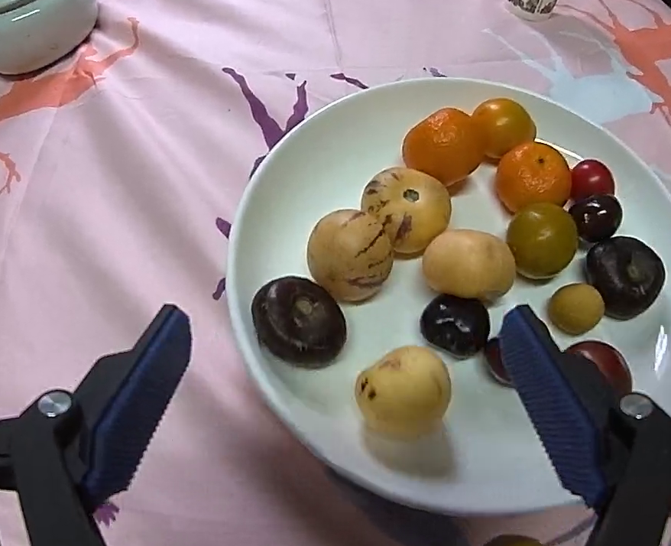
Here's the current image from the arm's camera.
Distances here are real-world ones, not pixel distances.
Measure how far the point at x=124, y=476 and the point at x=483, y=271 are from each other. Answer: 17.0 centimeters
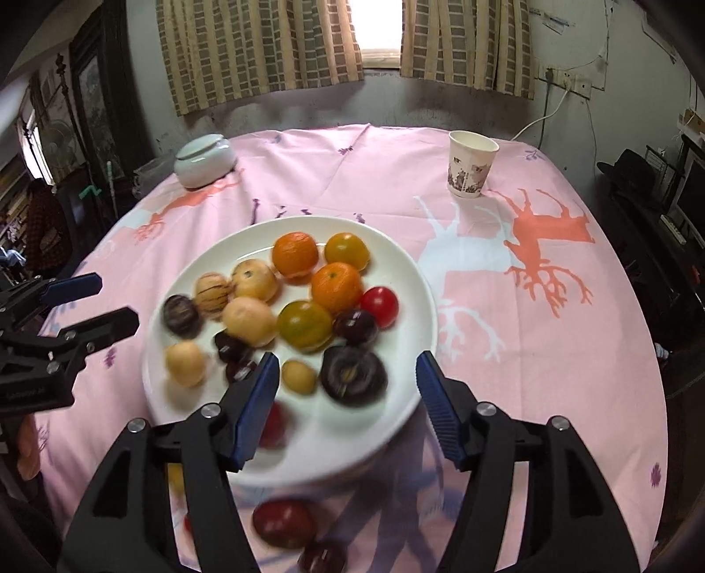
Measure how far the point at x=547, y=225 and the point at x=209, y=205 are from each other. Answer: 50.9 centimeters
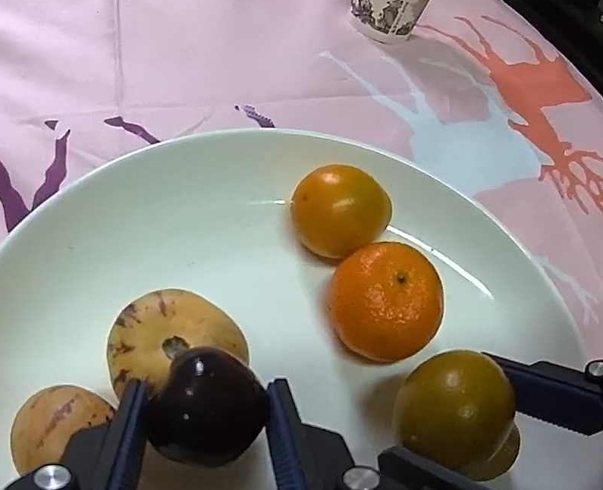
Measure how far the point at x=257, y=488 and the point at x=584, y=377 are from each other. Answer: 11.7 centimeters
